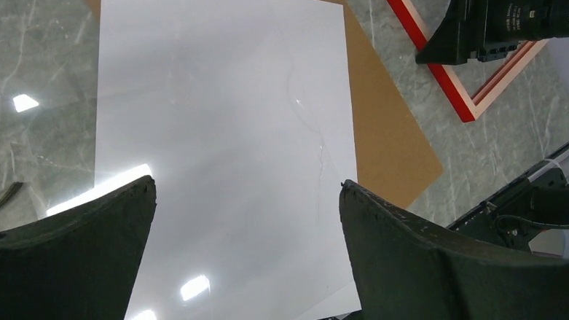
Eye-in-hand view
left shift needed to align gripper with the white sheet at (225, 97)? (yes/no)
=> yes
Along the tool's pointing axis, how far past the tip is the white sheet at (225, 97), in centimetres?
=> 18.6
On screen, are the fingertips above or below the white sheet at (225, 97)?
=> below
